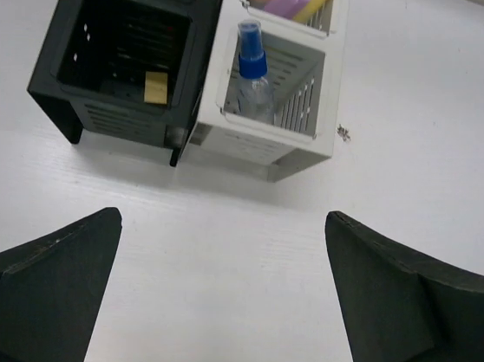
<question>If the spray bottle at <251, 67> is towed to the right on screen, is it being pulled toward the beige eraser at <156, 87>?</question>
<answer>No.</answer>
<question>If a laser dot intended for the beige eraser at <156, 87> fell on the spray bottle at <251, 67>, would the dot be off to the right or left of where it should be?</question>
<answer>Right.</answer>
